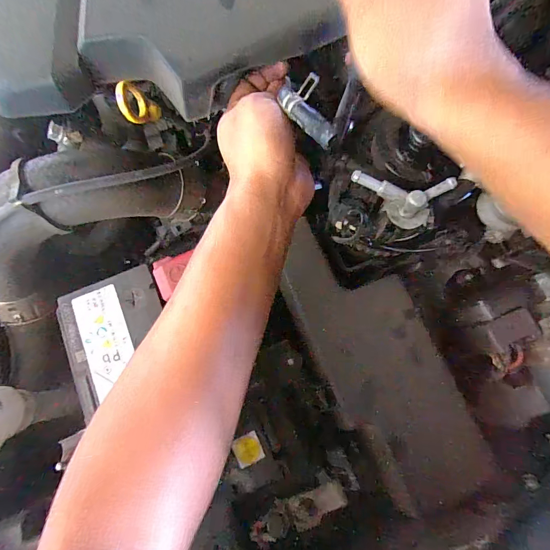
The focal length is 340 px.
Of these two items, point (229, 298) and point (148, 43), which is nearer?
point (229, 298)

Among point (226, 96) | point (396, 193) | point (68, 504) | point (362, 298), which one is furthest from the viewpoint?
point (362, 298)

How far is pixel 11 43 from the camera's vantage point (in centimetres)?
30.2

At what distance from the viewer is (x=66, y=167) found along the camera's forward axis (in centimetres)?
28.2

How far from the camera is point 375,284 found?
33.1 cm

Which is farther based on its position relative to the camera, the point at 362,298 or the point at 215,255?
the point at 362,298

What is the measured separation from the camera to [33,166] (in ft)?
0.90

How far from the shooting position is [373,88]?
18.1cm

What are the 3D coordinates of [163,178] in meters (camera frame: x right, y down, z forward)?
(-0.105, -0.090, 0.322)

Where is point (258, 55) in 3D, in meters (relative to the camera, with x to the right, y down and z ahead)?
(-0.013, -0.180, 0.282)

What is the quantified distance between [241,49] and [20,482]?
42.0 cm

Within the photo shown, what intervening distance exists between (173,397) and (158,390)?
11 mm

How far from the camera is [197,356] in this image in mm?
221

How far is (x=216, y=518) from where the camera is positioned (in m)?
0.27

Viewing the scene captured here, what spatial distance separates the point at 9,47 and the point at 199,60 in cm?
17.8

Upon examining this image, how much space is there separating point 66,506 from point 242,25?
349 millimetres

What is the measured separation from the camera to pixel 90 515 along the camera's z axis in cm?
18.7

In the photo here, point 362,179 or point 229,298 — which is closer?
point 229,298

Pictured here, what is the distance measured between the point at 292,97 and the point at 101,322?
24.6cm

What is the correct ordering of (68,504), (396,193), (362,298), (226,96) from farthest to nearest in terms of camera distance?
1. (362,298)
2. (226,96)
3. (396,193)
4. (68,504)

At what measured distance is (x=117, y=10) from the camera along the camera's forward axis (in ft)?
0.90

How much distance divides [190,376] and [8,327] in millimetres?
268

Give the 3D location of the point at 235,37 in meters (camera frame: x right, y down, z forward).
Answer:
(-0.031, -0.189, 0.274)
